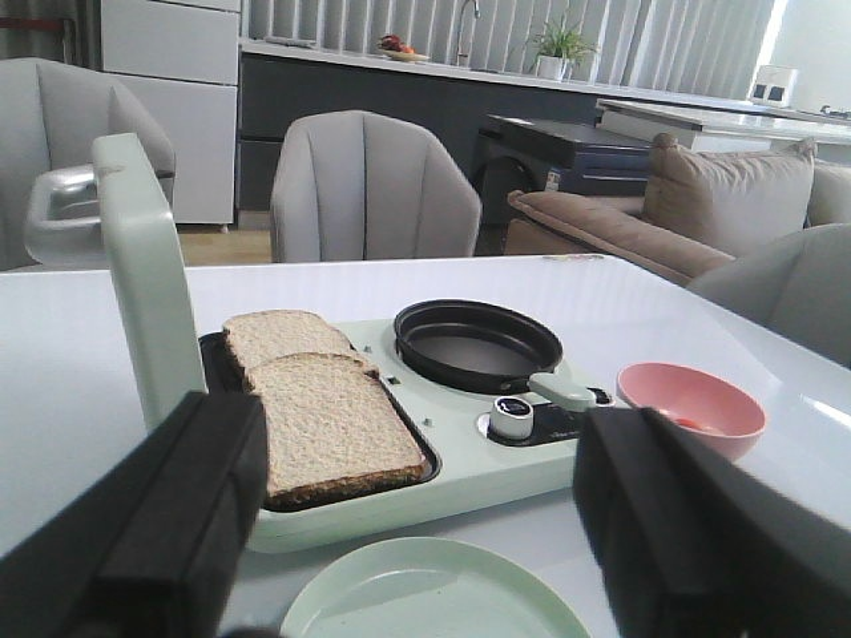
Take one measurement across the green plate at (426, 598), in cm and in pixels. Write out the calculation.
Real size ≈ 15.6 cm
Edge pixels: (303, 587), (551, 587)
Apparent size = 551 - 303 = 248 px
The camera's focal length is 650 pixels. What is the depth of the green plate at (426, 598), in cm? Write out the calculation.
Depth = focal length × real size / apparent size = 650 × 15.6 / 248 = 40.9 cm
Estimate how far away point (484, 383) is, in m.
0.56
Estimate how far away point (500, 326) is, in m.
0.70
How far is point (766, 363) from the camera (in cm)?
86.6
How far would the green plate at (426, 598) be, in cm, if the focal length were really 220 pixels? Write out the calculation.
Depth = focal length × real size / apparent size = 220 × 15.6 / 248 = 13.8 cm
